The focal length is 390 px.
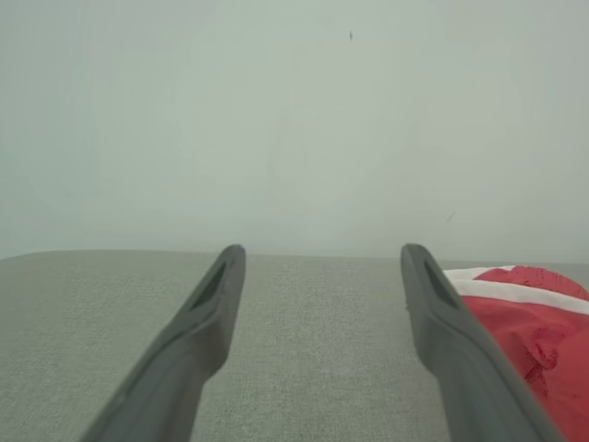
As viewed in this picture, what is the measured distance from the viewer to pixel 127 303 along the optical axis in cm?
34.4

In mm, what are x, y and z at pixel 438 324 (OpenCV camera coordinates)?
(31, 22, 79)

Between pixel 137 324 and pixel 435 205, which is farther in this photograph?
pixel 435 205

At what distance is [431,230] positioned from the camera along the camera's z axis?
0.62m

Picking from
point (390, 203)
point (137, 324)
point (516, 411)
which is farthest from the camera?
point (390, 203)

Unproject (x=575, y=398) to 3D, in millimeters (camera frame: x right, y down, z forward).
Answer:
(129, 81, 160)

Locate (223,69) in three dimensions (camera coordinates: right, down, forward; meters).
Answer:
(-0.095, -0.204, 0.540)

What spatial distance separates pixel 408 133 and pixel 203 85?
298mm

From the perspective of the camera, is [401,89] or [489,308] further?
[401,89]

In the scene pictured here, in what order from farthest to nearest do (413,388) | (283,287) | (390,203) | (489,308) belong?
1. (390,203)
2. (283,287)
3. (413,388)
4. (489,308)

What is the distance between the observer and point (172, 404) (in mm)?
67

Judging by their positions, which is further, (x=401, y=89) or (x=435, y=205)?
(x=435, y=205)

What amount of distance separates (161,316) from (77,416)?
0.341ft

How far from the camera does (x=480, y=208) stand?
0.60 meters

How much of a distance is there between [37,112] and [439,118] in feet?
1.86

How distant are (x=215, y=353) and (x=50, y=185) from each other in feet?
2.02

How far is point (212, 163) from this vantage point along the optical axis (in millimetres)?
582

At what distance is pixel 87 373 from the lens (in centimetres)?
26.6

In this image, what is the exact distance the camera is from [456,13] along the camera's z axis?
50.9 cm

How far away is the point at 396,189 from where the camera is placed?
59.4 centimetres

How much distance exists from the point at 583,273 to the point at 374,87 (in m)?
0.36

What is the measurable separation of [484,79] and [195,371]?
59.0cm

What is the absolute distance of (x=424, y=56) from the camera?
0.53m
